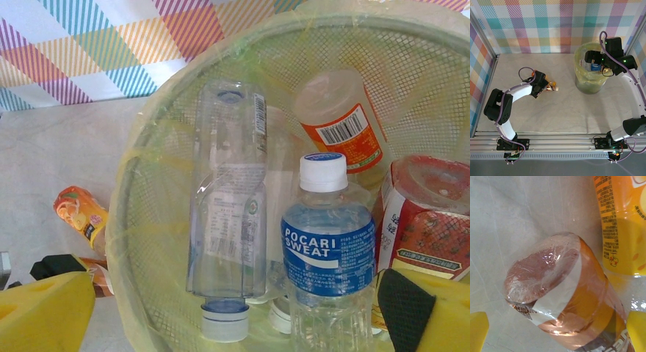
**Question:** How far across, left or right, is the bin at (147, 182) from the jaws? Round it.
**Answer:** 7 centimetres left

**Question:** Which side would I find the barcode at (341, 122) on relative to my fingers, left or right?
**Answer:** right

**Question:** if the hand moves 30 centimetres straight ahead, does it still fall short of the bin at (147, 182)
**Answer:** no

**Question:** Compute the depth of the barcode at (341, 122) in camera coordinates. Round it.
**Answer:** roughly 22 centimetres

